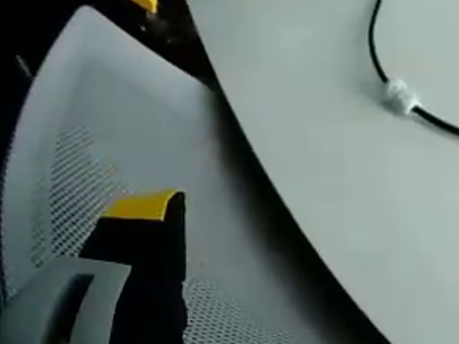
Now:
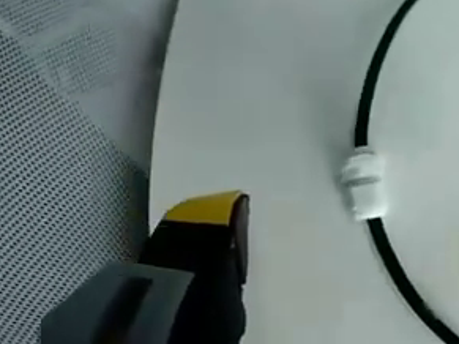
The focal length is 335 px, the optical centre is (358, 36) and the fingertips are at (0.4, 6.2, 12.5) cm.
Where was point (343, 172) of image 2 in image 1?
[385, 98]
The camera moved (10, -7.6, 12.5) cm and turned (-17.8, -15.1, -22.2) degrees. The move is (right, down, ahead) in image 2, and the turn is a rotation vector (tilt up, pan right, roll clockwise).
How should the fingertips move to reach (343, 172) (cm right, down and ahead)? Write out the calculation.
Same point in image 1: (385, 98)
Lens distortion: small
Without the rotation = (385, 98) rotated by (17.8, 15.1, 22.2) degrees = (469, 19)
Parallax in y = 19 - 172 = -153 px
Pixels from centre = 19 - 36 = -17 px
Depth = (focal length × move down - pixels from centre × move ahead) / parallax = (335 × (-7.6) - (-17) × 12.5) / (-153) = (-2546 - (-212.5)) / (-153) = -2333.5 / (-153) = 15.3 cm
Right of the camera ≈ -0.8 cm
Down from the camera ≈ 6.6 cm
From the fingertips = (right, down, depth) - fingertips = (-0.8, 6.6, 15.3) - (0.4, 6.2, 12.5) = (-1.2, 0.4, 2.8) cm
Would the fingertips close on that exact spot? no
